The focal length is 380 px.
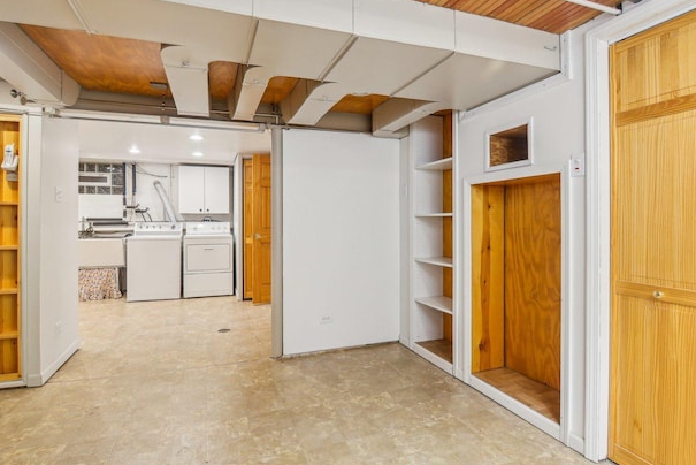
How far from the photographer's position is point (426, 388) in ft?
9.62

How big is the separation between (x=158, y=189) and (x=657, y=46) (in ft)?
23.3

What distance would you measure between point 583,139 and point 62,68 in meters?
3.49

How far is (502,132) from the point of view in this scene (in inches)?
106

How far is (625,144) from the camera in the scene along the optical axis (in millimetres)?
1933

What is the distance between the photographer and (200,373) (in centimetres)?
324

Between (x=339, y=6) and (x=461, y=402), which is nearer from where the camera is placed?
(x=339, y=6)

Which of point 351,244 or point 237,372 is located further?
point 351,244

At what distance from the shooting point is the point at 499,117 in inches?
105

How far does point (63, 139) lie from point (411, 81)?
10.1 ft

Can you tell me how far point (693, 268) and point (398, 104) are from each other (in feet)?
7.52

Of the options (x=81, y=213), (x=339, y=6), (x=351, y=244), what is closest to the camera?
(x=339, y=6)

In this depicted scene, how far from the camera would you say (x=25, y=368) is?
2.97m

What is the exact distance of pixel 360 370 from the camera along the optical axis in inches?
130

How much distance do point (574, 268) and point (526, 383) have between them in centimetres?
116

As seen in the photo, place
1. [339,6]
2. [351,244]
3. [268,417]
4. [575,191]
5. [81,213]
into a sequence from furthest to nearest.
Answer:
[81,213]
[351,244]
[268,417]
[575,191]
[339,6]

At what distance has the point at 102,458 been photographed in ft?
6.85

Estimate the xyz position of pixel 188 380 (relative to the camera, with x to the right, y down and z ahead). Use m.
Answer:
(-1.30, 1.21, 3.12)

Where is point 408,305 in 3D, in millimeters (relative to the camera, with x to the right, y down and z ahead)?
(619, 739, 3845)

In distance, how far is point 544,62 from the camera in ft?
7.09

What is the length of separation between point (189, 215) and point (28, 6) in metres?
5.75

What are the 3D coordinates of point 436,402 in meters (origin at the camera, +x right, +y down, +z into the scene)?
(0.63, 1.21, 2.71)
